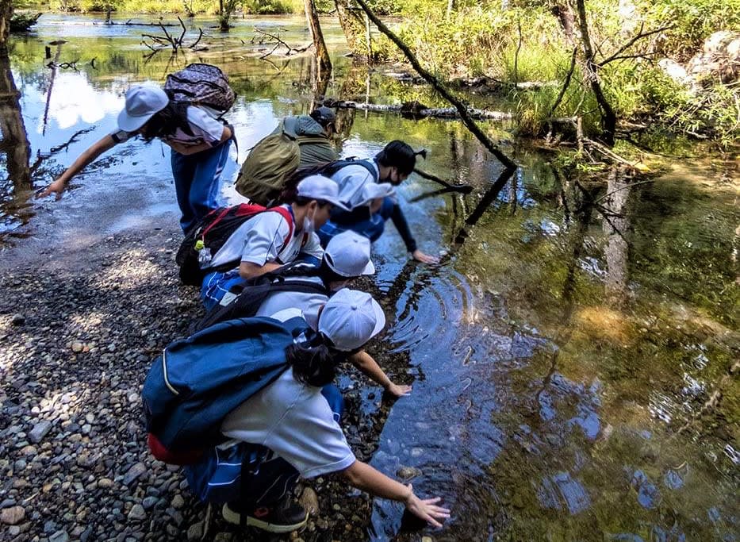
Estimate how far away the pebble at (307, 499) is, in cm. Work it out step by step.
Edge pixels: (302, 490), (318, 510)
True span: about 12.5 cm
Span in the image = sqrt((318 - 302)^2 + (510 - 490)^2) = 26 px
Focal length: about 510 px
Depth = focal length * true span / span in the image = 510 * 12.5 / 26 = 245.2 cm
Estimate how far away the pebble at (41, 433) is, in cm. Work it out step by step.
Edge pixels: (48, 420), (31, 441)
True span: about 14.8 cm
Span in the image = sqrt((48 - 31)^2 + (441 - 420)^2) = 27 px
Depth = focal length * true span / span in the image = 510 * 14.8 / 27 = 279.6 cm
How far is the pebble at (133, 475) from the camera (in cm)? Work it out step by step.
Edge pixels: (122, 482), (144, 464)
True span: about 14.3 cm
Span in the image = sqrt((144 - 122)^2 + (482 - 464)^2) = 28 px
Depth = focal length * true span / span in the image = 510 * 14.3 / 28 = 260.5 cm
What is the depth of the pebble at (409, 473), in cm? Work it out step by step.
Edge pixels: (396, 473), (421, 473)
True span: about 13.4 cm
Span in the image = 421 - 396 = 25 px
Depth = focal length * true span / span in the image = 510 * 13.4 / 25 = 273.4 cm
